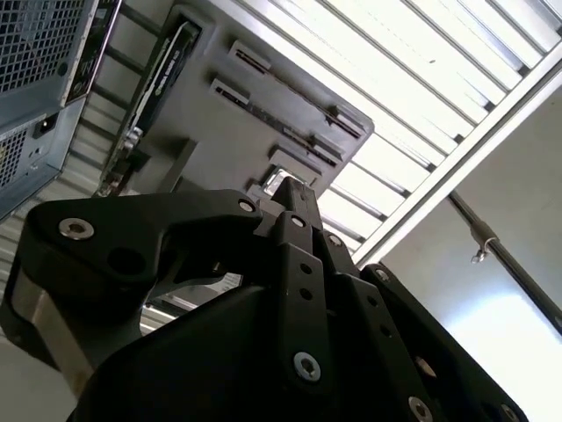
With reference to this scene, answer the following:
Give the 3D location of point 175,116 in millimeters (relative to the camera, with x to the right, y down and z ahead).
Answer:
(-103, -92, 339)

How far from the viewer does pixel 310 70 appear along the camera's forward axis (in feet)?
1.060

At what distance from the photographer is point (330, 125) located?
1.079ft

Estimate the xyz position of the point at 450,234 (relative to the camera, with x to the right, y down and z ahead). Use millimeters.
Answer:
(693, 97, 1402)

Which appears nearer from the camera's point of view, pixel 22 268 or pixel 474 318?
pixel 22 268

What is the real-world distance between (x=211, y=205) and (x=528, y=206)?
5.097 feet

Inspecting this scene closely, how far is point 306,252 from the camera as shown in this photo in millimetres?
100

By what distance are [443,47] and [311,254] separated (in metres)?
0.299

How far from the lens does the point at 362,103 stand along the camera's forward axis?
340 mm

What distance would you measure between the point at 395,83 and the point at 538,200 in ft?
4.285

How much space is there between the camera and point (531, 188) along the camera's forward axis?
1.273 m

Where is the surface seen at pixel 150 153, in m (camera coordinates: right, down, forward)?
(-0.135, -0.059, 0.360)

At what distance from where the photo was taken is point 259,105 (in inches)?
13.13

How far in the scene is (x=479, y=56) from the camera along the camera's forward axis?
0.319m

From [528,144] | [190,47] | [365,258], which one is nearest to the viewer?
[190,47]

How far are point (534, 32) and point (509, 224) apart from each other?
4.179ft

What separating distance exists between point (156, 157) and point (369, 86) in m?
0.226

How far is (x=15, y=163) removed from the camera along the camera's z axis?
0.974 feet

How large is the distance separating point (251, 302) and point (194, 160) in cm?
30.3

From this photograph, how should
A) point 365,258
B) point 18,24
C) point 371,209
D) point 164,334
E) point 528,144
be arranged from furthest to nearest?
point 528,144 > point 365,258 > point 371,209 > point 18,24 > point 164,334

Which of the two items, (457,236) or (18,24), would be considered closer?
(18,24)

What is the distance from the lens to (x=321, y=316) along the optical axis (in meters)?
0.077
